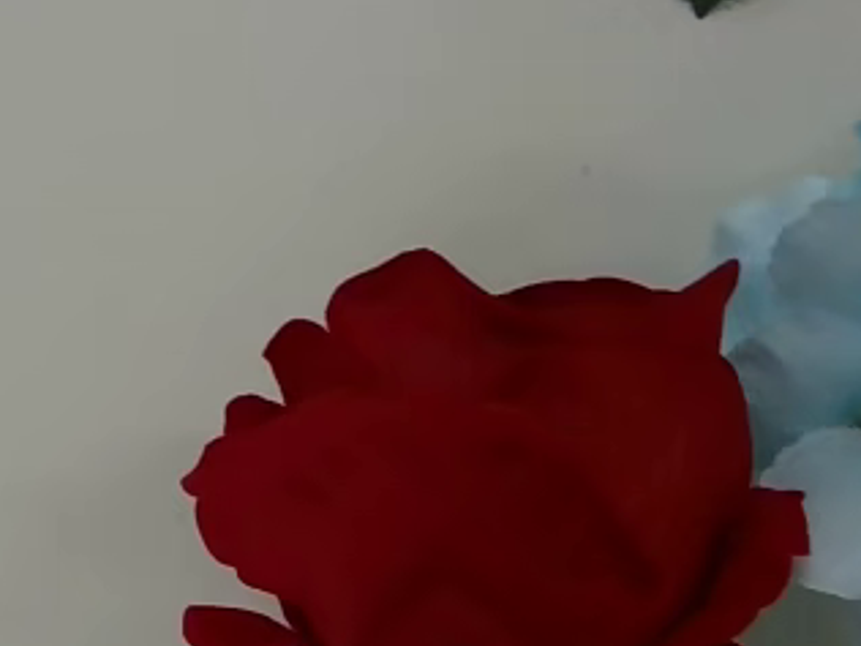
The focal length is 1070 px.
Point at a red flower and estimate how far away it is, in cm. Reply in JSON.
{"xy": [578, 513], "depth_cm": 12.5}
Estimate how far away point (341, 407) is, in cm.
13.0
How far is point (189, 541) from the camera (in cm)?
20.2
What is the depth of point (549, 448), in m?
0.124
